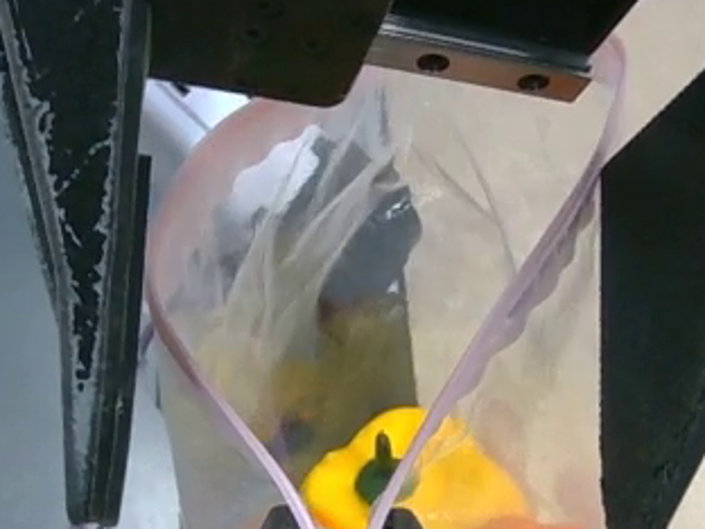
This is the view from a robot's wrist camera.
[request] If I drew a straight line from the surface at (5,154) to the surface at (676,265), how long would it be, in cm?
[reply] About 59 centimetres.
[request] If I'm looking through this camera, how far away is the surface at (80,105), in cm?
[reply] It's 12 centimetres away.
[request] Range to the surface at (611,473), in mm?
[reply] 165 millimetres or so.
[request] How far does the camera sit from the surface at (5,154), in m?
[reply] I'd say 0.67 metres.
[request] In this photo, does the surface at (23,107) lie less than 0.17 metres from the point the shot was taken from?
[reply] Yep.
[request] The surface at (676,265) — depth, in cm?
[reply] Around 16 centimetres.
